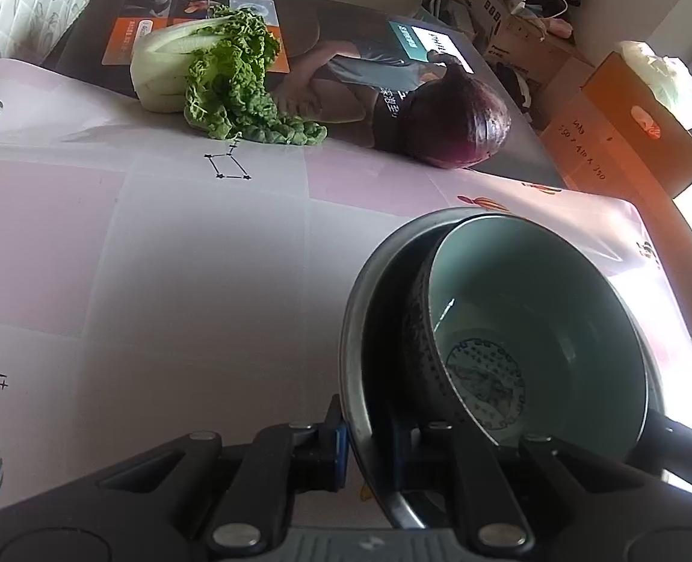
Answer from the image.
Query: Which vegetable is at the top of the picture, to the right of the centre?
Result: A red onion
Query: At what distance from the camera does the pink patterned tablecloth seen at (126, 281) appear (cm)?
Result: About 19.4 centimetres
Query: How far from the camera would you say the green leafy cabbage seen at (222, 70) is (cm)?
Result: About 28.7 centimetres
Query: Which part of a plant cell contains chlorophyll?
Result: Chlorophyll is found in the chloroplasts.
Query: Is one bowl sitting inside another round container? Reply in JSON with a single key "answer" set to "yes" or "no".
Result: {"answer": "yes"}
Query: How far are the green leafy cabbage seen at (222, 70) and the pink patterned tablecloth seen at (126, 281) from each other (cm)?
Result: About 17.6 centimetres
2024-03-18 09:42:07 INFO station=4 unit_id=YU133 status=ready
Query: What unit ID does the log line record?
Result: YU133
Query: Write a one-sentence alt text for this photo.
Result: A black gripper reaches over a pink and white tablecloth with nested bowls, a leafy green vegetable and a red onion on the table.
